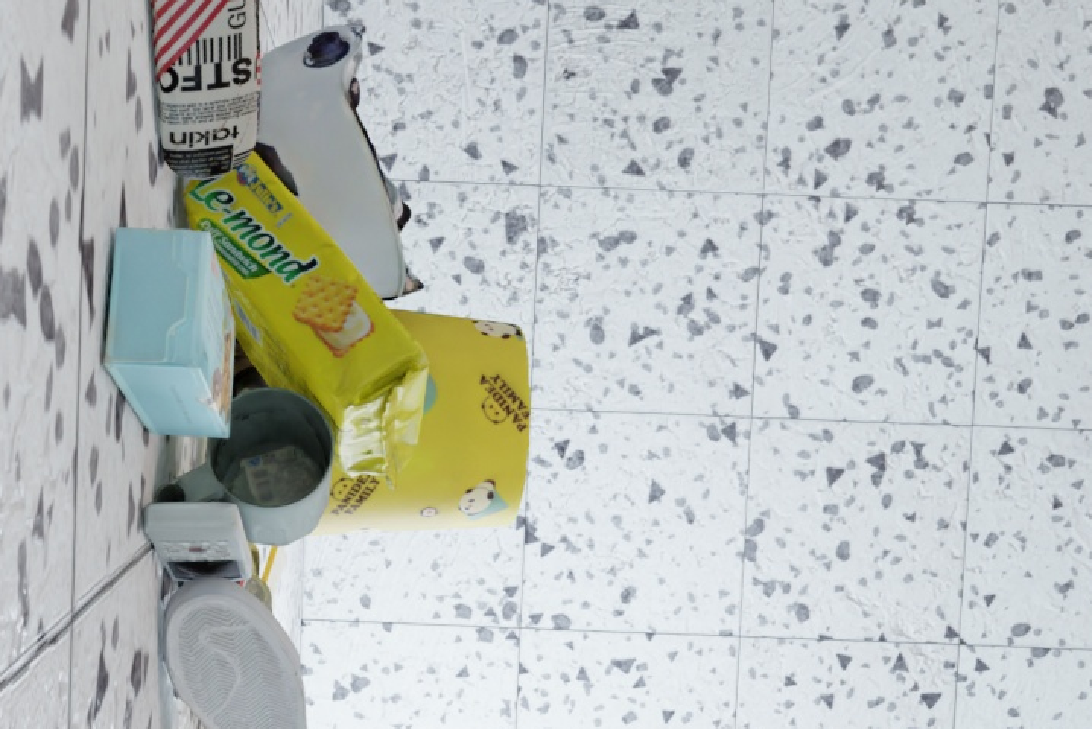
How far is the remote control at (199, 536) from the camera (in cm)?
91.0
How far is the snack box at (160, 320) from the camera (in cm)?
78.1
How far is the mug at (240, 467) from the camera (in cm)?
94.2
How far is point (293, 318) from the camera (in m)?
0.931
